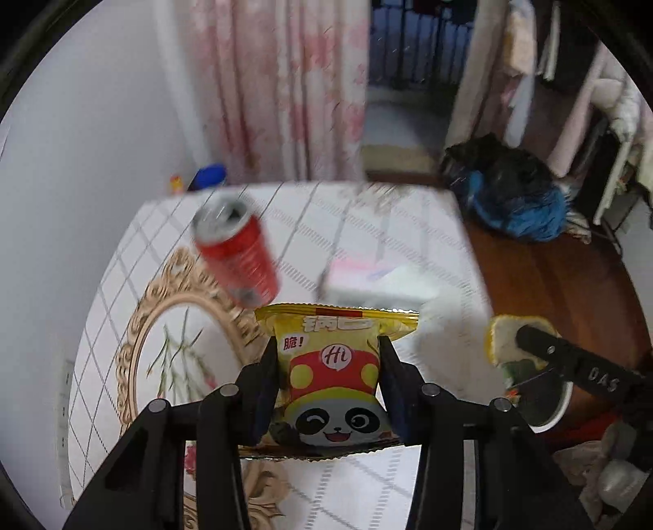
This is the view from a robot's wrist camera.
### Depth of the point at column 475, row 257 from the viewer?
83.9 centimetres

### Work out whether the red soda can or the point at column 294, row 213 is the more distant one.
The point at column 294, row 213

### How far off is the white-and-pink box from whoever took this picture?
22.5 centimetres

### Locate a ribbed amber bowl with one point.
Ribbed amber bowl not found

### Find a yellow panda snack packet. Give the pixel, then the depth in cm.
column 333, row 366, 9.2 centimetres

